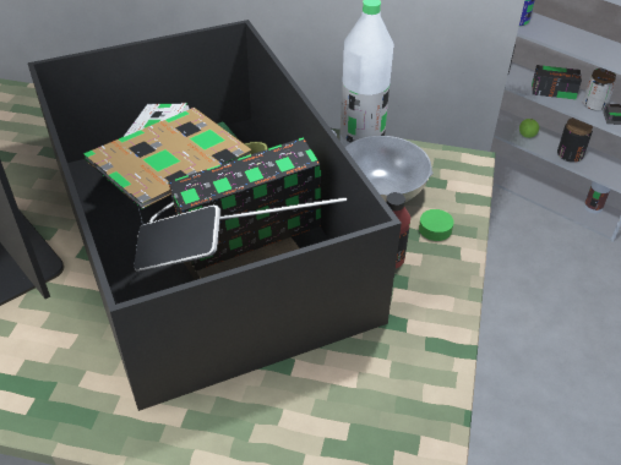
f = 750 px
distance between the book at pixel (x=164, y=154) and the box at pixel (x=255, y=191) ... 0.2 m
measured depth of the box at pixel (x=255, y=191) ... 1.1 m
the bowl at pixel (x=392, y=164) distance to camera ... 1.4 m
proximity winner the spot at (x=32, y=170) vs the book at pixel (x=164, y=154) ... the book at pixel (x=164, y=154)
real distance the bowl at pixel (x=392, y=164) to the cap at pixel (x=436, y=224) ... 0.2 m
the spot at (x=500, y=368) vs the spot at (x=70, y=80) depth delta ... 0.8 m
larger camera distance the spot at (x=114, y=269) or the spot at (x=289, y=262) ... the spot at (x=114, y=269)
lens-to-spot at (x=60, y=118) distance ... 1.4 m
